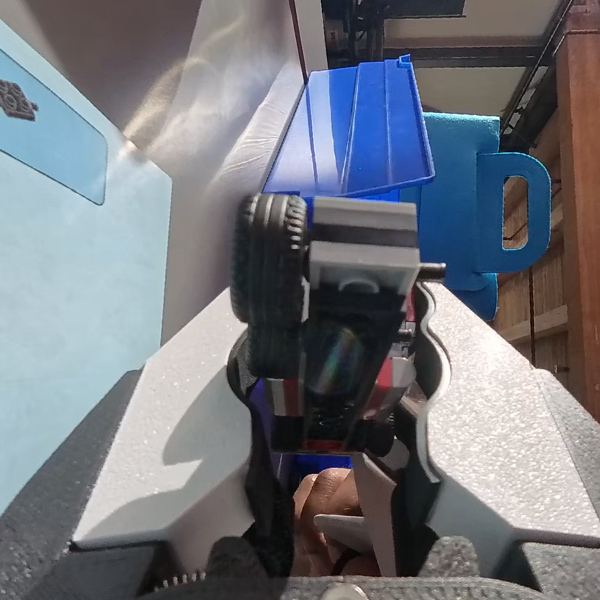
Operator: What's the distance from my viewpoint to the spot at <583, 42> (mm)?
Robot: 4092 millimeters.
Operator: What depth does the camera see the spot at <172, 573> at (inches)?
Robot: It's 2.5 inches away.
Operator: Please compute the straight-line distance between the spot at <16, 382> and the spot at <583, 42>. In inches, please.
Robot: Roughly 217.9 inches in a straight line.
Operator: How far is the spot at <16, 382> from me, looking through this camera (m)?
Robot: 0.086 meters, roughly.
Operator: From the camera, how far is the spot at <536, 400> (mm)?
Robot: 79 millimeters.
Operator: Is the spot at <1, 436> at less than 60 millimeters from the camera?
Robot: No
